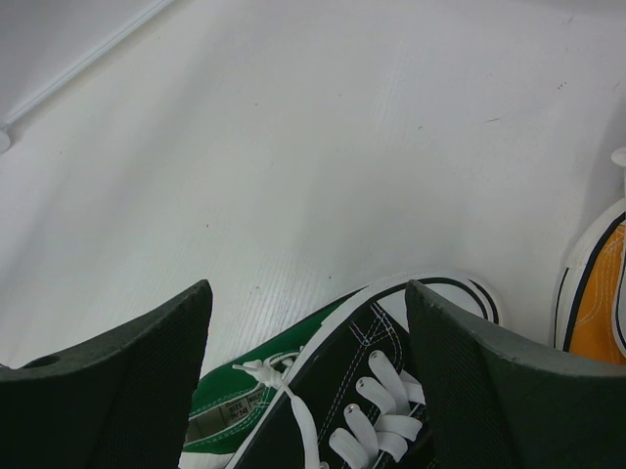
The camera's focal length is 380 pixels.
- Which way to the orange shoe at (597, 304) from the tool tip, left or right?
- It's right for the orange shoe at (597, 304).
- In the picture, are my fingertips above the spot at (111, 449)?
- Yes.
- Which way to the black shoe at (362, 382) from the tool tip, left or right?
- It's right for the black shoe at (362, 382).
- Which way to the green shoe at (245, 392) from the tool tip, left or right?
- It's left for the green shoe at (245, 392).
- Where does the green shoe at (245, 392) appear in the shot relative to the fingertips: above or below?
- In the shot, the green shoe at (245, 392) is below the fingertips.
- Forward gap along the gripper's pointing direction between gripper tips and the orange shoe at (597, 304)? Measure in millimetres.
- Close to 46 mm.
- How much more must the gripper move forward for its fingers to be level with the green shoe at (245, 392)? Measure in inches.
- That'd be 0.5 in.
